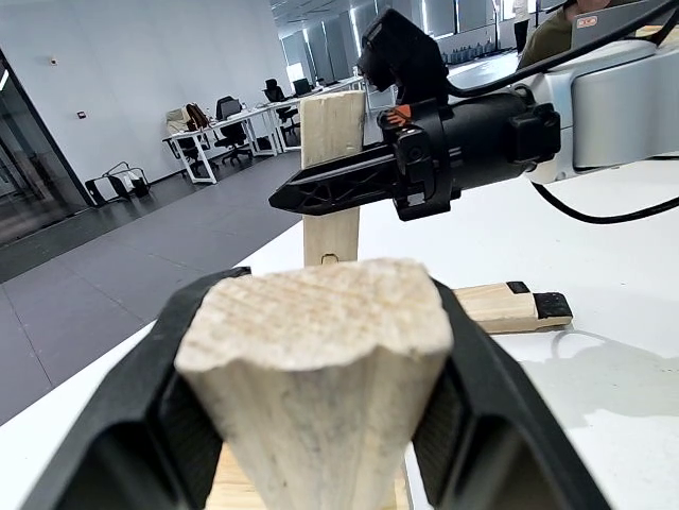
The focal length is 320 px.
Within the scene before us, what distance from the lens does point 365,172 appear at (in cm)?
17.9

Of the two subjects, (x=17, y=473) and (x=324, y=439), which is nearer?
(x=324, y=439)

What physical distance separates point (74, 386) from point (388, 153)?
445 millimetres

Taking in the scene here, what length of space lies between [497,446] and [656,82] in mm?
212

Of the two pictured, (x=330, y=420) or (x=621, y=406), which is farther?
(x=621, y=406)

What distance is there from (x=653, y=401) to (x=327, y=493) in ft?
0.897

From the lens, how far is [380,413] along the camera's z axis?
0.061m

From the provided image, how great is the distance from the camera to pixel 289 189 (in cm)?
18.9

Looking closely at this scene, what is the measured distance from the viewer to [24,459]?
304 mm

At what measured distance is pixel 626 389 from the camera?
0.237 metres

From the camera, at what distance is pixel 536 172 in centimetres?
18.9

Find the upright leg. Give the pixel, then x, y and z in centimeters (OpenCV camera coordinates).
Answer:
[318, 339], at (-0.3, 1.3, 5.7)

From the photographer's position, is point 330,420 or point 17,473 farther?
point 17,473

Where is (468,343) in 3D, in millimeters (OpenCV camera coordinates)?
(25, 14, 60)

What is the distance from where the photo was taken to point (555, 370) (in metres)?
0.264

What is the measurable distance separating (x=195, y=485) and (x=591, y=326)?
1.130ft

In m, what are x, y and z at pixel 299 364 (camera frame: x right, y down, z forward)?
(-0.006, 0.016, 0.053)

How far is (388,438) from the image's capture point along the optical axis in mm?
67
